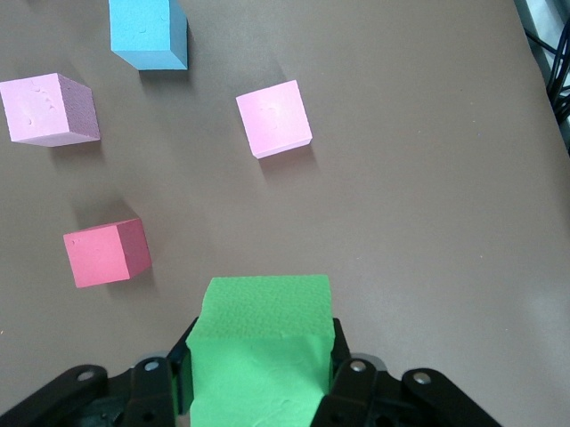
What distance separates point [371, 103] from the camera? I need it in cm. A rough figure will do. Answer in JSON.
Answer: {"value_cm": 40}
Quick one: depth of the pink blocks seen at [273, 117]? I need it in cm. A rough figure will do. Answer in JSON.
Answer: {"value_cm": 34}
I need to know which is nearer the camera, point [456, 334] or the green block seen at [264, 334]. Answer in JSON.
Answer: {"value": "green block seen at [264, 334]"}
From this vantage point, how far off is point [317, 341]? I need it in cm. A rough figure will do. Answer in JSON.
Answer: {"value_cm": 12}
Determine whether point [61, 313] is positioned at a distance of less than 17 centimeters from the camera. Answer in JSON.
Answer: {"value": false}
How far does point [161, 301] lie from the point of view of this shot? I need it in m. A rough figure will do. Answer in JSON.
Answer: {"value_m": 0.43}
